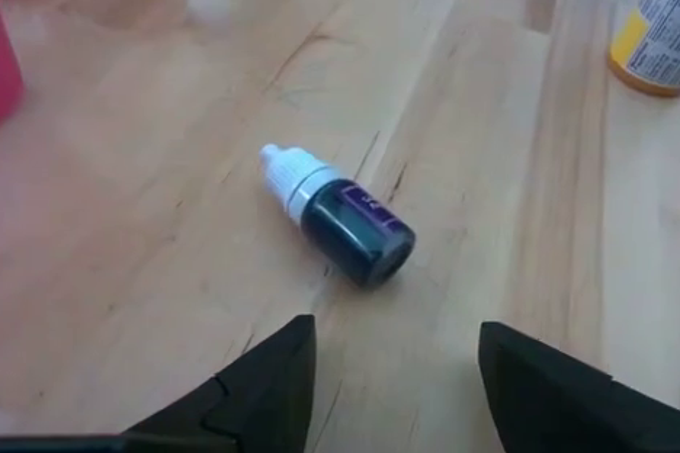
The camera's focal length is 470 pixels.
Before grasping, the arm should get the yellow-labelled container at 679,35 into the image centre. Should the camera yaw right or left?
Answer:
right
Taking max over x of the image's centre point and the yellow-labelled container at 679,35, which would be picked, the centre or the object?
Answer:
the object
